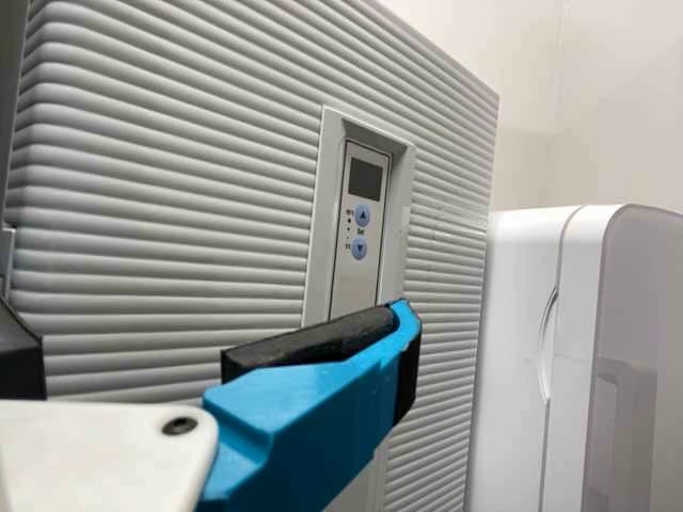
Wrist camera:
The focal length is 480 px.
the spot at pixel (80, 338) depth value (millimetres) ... 168
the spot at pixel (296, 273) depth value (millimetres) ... 228
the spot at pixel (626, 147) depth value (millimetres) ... 554
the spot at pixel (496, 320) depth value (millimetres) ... 348
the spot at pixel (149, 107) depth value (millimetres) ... 178
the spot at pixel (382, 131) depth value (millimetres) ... 261
